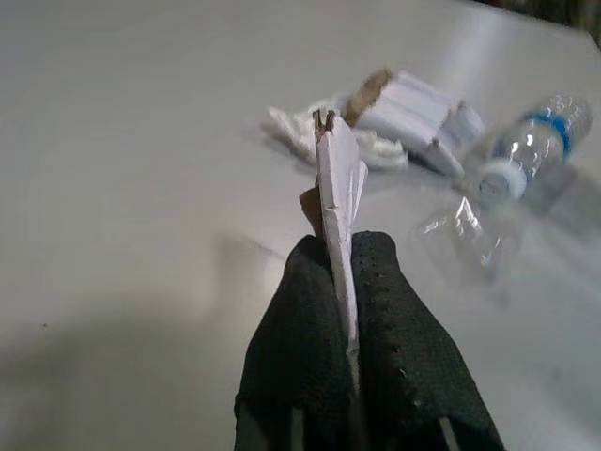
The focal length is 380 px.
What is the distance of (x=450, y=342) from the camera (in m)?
0.06

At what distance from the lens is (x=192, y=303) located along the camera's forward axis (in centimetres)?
17.4

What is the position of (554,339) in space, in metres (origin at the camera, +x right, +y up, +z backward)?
(0.128, -0.056, -0.195)

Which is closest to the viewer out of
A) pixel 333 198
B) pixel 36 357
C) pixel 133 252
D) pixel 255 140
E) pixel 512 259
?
pixel 333 198

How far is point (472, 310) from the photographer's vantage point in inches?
7.84

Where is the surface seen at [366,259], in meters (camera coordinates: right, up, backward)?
(0.013, -0.006, -0.077)

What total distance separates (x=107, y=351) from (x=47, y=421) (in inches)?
1.10

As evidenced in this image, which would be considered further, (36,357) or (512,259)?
(512,259)

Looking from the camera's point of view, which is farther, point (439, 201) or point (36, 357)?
point (439, 201)

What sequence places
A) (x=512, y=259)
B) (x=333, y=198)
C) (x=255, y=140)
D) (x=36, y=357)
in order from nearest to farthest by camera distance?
(x=333, y=198) → (x=36, y=357) → (x=512, y=259) → (x=255, y=140)

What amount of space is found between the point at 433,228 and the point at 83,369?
197 millimetres

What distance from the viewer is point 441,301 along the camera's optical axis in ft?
0.66

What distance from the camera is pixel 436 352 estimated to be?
0.06m

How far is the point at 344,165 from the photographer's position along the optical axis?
0.09 metres

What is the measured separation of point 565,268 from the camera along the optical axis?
23.6cm

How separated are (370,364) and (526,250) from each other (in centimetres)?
22.1

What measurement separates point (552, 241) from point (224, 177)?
0.716 feet

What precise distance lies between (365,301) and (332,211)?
19 millimetres

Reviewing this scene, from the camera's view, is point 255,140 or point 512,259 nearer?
point 512,259

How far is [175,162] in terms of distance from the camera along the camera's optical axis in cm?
24.4

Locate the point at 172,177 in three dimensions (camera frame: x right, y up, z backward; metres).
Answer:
(-0.078, 0.031, -0.233)

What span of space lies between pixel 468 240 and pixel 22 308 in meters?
0.23

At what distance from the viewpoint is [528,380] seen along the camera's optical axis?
0.17 m
